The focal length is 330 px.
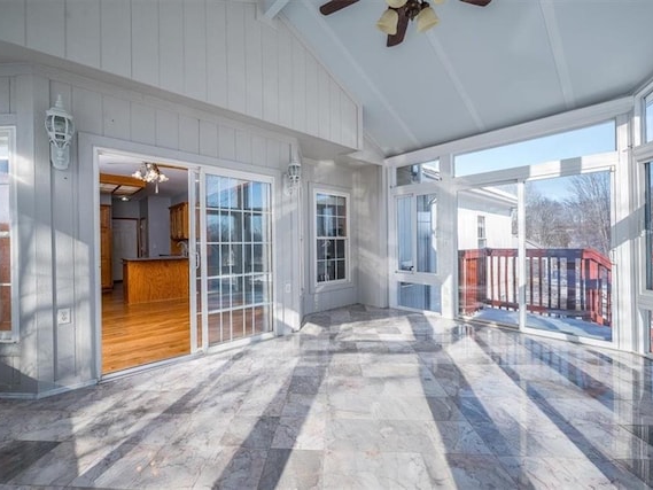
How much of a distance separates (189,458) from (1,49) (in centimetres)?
307

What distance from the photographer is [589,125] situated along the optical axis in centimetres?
376

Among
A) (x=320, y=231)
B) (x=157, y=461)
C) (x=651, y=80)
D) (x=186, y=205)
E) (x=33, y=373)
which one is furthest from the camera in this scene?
(x=186, y=205)

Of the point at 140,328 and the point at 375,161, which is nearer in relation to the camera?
the point at 140,328

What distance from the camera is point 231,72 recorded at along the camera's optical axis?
3358 mm

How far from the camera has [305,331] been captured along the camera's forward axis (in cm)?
441

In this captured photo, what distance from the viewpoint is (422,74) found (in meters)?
3.97

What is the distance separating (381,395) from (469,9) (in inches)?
140

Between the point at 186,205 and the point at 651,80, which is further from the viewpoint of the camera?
the point at 186,205

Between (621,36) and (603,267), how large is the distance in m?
2.29

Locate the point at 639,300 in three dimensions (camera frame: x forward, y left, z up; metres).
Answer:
(3.41, -3.16, -0.56)

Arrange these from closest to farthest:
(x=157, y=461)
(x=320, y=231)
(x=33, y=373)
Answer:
(x=157, y=461), (x=33, y=373), (x=320, y=231)

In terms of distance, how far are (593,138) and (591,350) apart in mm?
2338

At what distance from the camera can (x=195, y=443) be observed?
1929 millimetres

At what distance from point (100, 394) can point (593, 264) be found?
511 cm

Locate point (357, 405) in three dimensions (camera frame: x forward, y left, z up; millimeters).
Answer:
(2398, -223, -1178)

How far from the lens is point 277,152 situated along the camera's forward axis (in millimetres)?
4133

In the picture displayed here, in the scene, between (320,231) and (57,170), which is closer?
(57,170)

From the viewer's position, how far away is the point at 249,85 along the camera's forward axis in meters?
3.50

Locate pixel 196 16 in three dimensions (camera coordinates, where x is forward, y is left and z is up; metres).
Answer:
(3.09, 1.25, 2.19)

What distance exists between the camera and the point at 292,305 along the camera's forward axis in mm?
4326

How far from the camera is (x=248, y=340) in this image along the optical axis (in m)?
3.86

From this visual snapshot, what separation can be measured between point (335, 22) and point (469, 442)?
13.4ft
